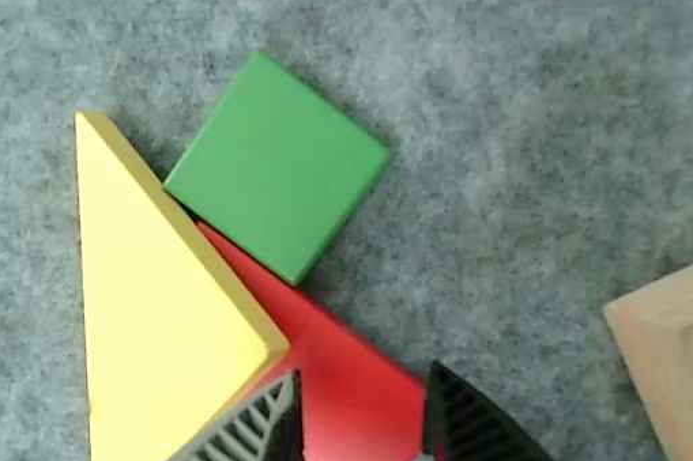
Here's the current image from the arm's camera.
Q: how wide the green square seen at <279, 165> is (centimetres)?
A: 3.6 centimetres
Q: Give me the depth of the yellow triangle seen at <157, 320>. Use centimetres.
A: 12.8 centimetres
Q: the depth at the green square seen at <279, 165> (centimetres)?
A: 12.8 centimetres
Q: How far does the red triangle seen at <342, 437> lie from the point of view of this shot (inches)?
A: 5.2 inches
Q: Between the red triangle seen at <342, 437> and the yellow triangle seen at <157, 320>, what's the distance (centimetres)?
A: 4.6 centimetres
